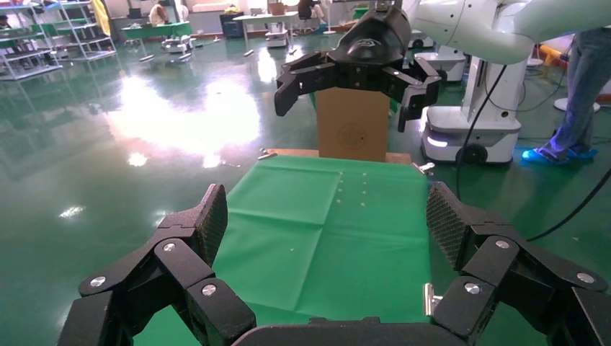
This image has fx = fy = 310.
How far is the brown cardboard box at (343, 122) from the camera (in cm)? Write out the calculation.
Physical size ≈ 39.6 cm
Edge pixels: (317, 121), (387, 126)
Size in the image = √((387 − 317)² + (126 − 121)²) = 70 px
Distance = focal length × physical size ÷ size in the image = 310 × 39.6 ÷ 70 = 175.4 cm
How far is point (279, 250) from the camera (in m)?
0.764
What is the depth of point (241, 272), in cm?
70.4
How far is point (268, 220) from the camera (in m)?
0.854
